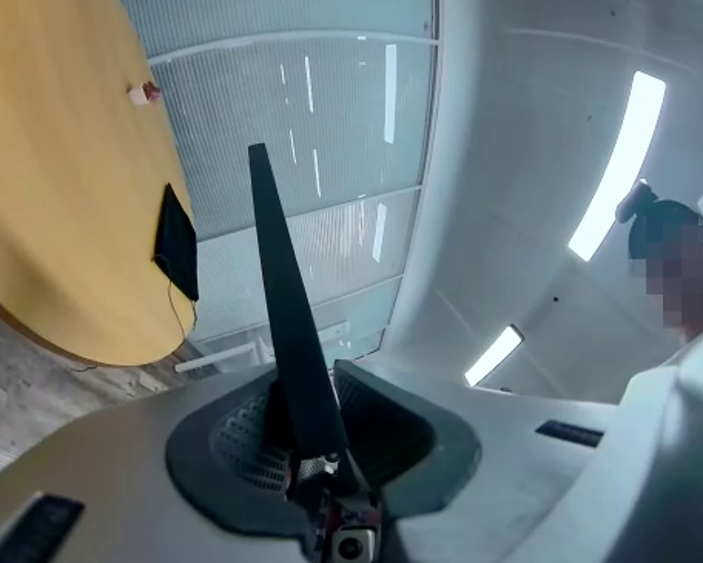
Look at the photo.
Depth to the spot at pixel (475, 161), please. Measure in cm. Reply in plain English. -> The estimated depth of the spot at pixel (475, 161) from the camera is 204 centimetres.
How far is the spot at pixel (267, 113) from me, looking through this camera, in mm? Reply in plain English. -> The camera sees the spot at pixel (267, 113) at a depth of 1042 millimetres.
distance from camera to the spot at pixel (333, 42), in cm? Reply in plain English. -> Seen from the camera, the spot at pixel (333, 42) lies at a depth of 90 centimetres.
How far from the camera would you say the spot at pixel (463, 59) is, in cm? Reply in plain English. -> Seen from the camera, the spot at pixel (463, 59) lies at a depth of 124 centimetres.
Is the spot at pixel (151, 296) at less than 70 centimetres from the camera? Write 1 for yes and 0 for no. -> 1
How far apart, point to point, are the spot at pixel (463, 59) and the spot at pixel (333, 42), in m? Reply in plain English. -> The direct distance between the spot at pixel (463, 59) and the spot at pixel (333, 42) works out to 1.07 metres.
